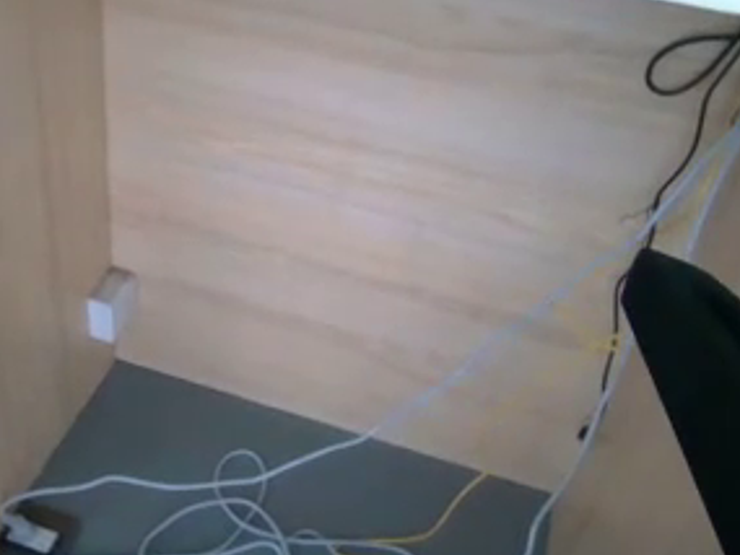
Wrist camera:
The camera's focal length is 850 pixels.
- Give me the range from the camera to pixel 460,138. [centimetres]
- Roughly 102.4 centimetres from the viewpoint.
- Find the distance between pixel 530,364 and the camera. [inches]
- Depth: 47.5 inches.
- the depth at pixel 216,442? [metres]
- About 1.324 metres.
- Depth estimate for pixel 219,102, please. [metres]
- 1.051 metres.
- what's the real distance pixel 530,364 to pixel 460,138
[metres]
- Looks like 0.354 metres.
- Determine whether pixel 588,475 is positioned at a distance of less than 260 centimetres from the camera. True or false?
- True
